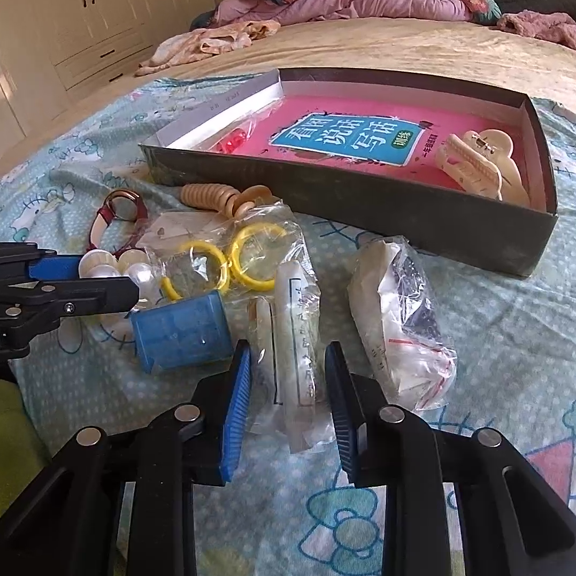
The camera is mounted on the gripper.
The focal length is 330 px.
Q: Any idea how wide the blue case is? I need it in mm.
A: Around 29 mm
Q: What's the range from the camera to the box at (391, 190)? I need it in mm.
A: Around 152 mm
